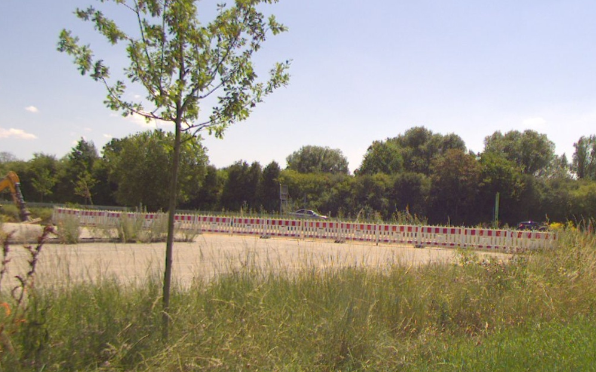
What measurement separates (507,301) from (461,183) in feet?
223

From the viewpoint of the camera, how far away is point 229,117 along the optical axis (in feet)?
18.4

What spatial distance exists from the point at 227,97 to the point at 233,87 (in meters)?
0.15

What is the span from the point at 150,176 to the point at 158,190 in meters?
1.48

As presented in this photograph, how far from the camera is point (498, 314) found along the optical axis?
663cm

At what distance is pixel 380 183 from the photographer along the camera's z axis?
78.4m

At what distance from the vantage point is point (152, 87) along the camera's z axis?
5.65 m

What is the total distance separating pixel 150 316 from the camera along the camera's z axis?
20.0ft

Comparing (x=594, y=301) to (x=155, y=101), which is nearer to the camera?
(x=155, y=101)

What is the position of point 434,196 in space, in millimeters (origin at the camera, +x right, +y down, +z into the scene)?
(17787, 1289, 75888)

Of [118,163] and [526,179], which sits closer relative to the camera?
[118,163]

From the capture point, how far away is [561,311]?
6.50 meters

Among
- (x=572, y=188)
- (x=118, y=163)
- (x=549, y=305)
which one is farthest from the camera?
(x=572, y=188)

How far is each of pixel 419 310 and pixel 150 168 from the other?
146 ft

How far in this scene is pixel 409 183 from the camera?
77.0m

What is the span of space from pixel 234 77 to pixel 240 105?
0.26 meters

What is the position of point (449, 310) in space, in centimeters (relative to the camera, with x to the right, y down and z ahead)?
(172, 135, 656)

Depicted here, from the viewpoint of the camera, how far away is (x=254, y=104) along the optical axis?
5.64 meters

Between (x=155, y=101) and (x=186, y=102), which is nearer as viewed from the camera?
(x=155, y=101)

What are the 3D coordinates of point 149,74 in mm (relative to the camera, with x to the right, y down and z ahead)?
(-1491, -1078, 6199)

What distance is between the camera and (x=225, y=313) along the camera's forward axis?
6.40m

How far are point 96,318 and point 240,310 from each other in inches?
56.6

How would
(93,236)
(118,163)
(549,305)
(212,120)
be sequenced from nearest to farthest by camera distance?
(212,120) < (549,305) < (93,236) < (118,163)
